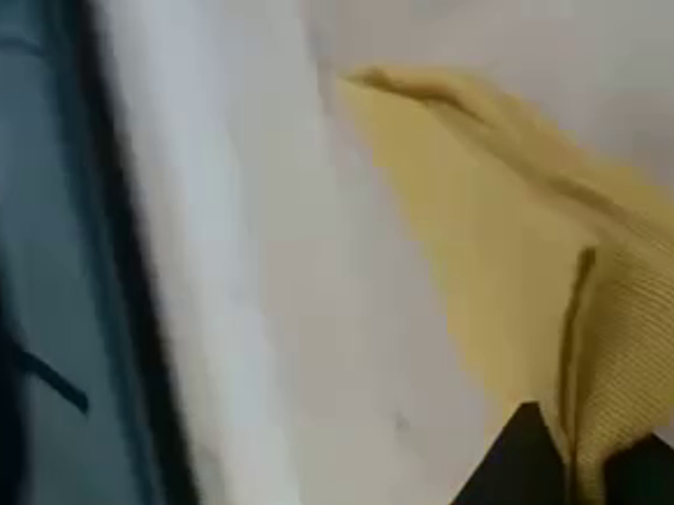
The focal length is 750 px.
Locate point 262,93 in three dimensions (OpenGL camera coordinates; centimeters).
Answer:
(-2.4, 5.6, -27.8)

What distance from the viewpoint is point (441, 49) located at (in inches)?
9.19

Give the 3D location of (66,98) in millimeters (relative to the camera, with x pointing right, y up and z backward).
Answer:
(-107, 62, -336)

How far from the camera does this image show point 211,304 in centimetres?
29.9

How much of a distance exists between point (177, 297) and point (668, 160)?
196 millimetres

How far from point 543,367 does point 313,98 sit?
0.18m

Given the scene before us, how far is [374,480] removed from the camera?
0.26 meters

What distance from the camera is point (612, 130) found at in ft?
0.66

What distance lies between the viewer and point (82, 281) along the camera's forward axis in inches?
13.25

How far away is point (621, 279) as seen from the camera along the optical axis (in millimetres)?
86

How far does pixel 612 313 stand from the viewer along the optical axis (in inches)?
3.39

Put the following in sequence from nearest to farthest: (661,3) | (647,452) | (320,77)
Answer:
(647,452) → (661,3) → (320,77)

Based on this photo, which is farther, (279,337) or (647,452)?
(279,337)

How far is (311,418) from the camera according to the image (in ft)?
0.89

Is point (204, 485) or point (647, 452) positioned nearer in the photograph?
point (647, 452)

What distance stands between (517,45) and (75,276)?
0.21 metres

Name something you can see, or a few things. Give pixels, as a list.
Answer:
- folded yellow cloth (559, 288)

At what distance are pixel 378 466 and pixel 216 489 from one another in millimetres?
80
